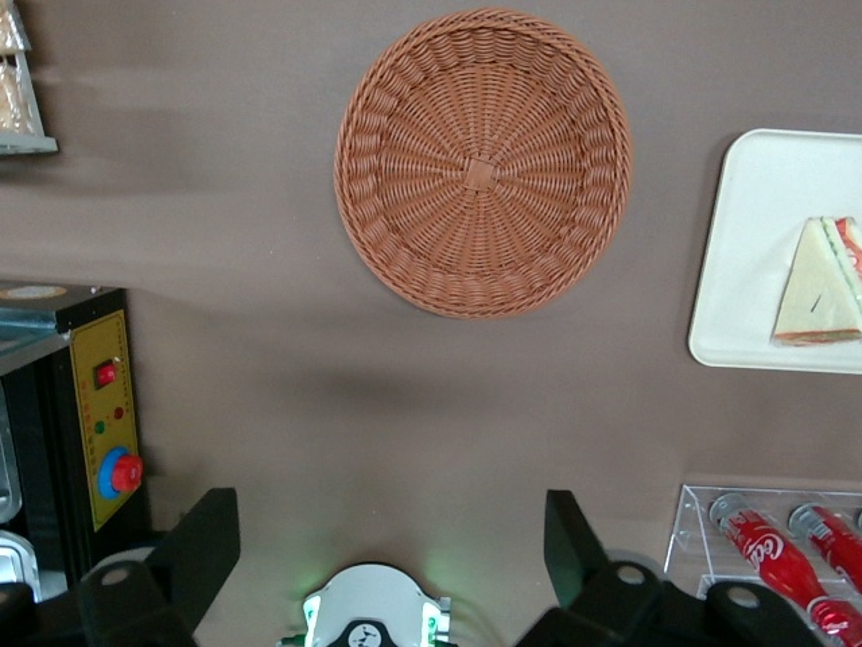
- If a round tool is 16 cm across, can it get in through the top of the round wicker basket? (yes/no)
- yes
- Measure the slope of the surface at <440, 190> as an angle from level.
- 0°
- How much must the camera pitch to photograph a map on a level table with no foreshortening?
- 15°
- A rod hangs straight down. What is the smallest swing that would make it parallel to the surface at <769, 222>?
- 89°
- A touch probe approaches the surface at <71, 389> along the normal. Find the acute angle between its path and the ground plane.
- 11°
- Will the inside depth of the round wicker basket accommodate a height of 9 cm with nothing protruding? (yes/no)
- no
